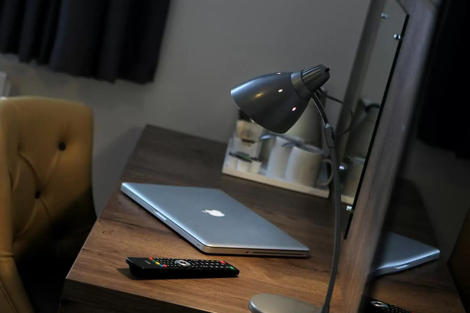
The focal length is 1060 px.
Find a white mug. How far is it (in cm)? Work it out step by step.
Location: (279, 157)
Opposite edges: (274, 176), (284, 138)
Span in pixels = √((284 − 274)² + (176 − 138)²) = 39 px
Real span ≈ 8.3 cm
Distance from the camera = focal length × real span / span in pixels = 1060 × 8.3 / 39 = 225.6 cm
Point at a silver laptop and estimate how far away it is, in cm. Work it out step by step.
Location: (213, 220)
Opposite edges: (121, 186), (308, 255)
Span in pixels = √((308 − 121)² + (255 − 186)²) = 199 px
Real span ≈ 34.4 cm
Distance from the camera = focal length × real span / span in pixels = 1060 × 34.4 / 199 = 183.2 cm
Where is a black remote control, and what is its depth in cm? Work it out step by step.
Location: (179, 268)
Opposite edges: (128, 266), (238, 271)
Span in pixels = √((238 − 128)² + (271 − 266)²) = 110 px
Real span ≈ 16.3 cm
Distance from the camera = focal length × real span / span in pixels = 1060 × 16.3 / 110 = 157.1 cm
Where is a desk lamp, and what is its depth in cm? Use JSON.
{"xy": [279, 117], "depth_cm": 148.4}
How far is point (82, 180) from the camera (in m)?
2.202
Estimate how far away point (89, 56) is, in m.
2.452
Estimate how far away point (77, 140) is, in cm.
218.7
